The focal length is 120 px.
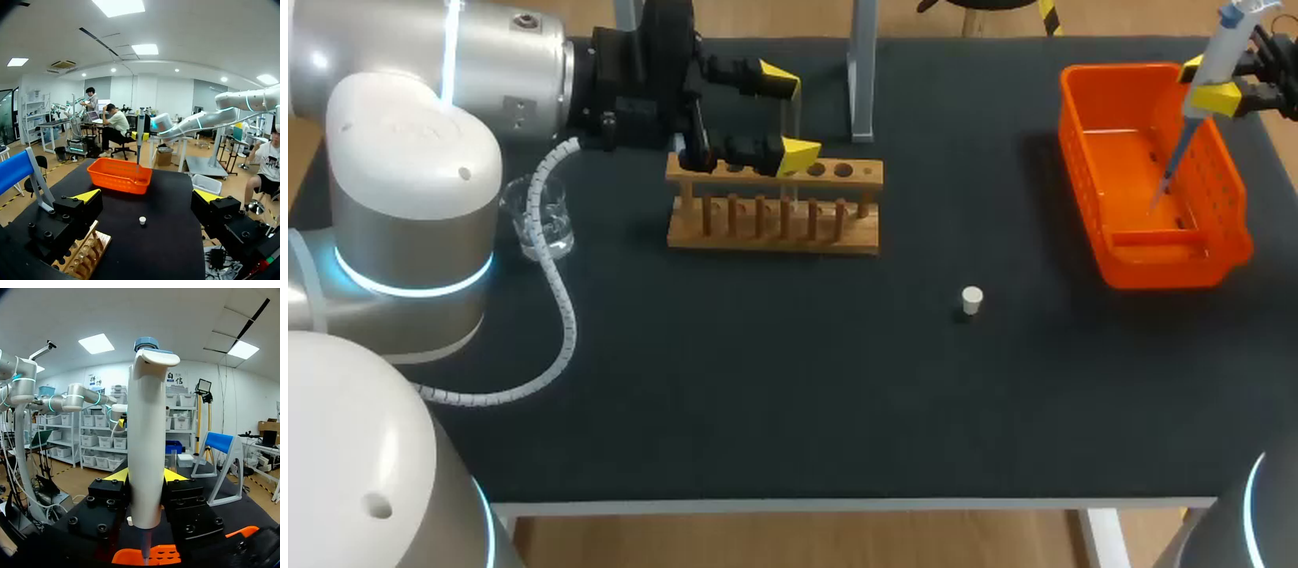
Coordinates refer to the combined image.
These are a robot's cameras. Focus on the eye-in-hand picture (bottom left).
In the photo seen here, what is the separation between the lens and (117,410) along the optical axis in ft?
2.295

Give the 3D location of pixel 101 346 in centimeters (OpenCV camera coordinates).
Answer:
(-82.8, -166.8, 205.2)

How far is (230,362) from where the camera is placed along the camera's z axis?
2.097m

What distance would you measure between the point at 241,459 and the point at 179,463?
0.522 m

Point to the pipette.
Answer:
(146, 451)

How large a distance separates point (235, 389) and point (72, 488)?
4.099 metres

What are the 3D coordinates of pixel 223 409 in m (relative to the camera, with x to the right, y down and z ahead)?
(1.926, -0.432, 2.367)

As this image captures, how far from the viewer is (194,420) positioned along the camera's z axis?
236.8 centimetres

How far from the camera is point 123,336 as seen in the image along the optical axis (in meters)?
1.788

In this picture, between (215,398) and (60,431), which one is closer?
(215,398)

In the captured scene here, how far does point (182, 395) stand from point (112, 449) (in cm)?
166.3

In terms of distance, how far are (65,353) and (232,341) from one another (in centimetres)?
358.7

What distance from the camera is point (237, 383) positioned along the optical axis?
230.0 centimetres

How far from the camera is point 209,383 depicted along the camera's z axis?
1.795 m

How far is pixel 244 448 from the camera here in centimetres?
217.9

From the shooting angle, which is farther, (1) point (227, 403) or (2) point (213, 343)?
(1) point (227, 403)

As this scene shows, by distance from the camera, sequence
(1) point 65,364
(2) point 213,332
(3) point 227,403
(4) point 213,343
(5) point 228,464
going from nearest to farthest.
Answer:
(5) point 228,464, (2) point 213,332, (4) point 213,343, (3) point 227,403, (1) point 65,364

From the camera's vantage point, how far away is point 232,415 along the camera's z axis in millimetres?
2374
